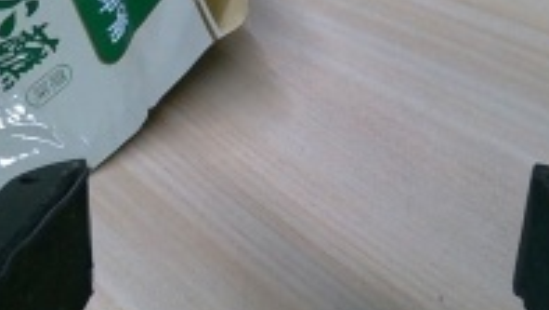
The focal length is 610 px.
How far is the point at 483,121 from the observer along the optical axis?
0.151 meters

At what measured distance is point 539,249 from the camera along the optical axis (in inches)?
3.67

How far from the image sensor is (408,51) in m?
0.165

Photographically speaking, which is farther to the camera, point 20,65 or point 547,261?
point 20,65

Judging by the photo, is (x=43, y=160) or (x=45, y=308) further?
(x=43, y=160)

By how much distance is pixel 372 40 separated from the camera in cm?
16.9

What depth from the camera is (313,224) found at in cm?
15.0

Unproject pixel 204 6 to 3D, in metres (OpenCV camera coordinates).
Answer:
(-0.019, -0.039, 0.159)

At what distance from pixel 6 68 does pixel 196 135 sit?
0.071 metres

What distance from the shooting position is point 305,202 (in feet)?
0.501

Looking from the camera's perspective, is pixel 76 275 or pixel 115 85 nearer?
pixel 76 275

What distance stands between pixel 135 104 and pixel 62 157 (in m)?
0.027

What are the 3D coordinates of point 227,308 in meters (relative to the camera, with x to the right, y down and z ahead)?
(-0.012, 0.037, 0.145)

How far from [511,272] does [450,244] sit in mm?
14

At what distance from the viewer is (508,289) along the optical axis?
0.437 ft

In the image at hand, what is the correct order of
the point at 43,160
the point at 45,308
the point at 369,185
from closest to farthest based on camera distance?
the point at 45,308, the point at 369,185, the point at 43,160

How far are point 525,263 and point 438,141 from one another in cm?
5.8

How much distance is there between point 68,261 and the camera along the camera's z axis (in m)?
0.083

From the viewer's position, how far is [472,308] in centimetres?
13.3

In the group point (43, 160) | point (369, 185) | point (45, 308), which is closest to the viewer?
point (45, 308)

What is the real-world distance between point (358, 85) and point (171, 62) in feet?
0.166

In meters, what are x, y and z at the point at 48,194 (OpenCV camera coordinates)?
(-0.031, 0.005, 0.081)

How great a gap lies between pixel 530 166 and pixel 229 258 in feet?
0.245
